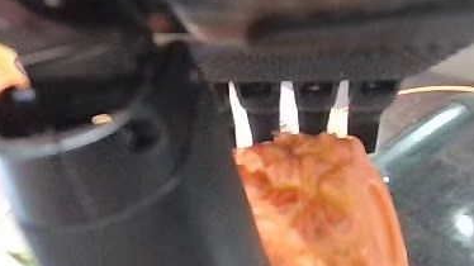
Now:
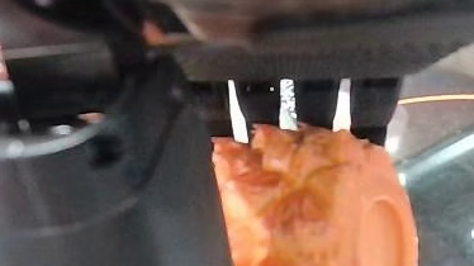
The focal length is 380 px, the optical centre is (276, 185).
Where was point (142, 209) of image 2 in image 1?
moved
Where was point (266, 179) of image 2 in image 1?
moved
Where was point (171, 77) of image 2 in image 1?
on the gripper
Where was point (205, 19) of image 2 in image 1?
on the gripper
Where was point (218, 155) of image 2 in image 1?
hidden
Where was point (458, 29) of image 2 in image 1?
on the gripper
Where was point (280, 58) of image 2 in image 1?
on the gripper
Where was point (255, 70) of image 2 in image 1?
on the gripper
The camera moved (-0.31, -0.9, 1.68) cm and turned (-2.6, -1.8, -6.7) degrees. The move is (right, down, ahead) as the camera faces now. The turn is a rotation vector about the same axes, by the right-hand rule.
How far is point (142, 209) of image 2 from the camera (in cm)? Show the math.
Match in image 1: it moved, so can't triangulate
Depth ≈ 5.1 cm
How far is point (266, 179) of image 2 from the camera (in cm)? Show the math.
Match in image 1: it moved, so can't triangulate
Depth ≈ 9.8 cm
